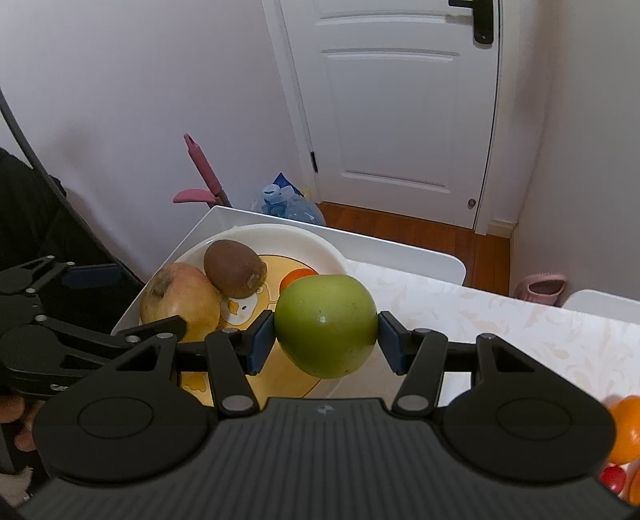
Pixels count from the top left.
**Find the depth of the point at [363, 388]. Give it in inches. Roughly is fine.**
That's 8 inches.

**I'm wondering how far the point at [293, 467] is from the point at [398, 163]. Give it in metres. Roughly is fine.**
Best guess: 1.25 metres.

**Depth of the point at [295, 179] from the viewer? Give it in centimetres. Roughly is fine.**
About 138 centimetres.

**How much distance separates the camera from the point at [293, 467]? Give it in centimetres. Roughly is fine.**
Its depth is about 4 centimetres.

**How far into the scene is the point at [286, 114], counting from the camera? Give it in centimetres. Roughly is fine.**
Maybe 118 centimetres.

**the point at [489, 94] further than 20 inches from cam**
yes

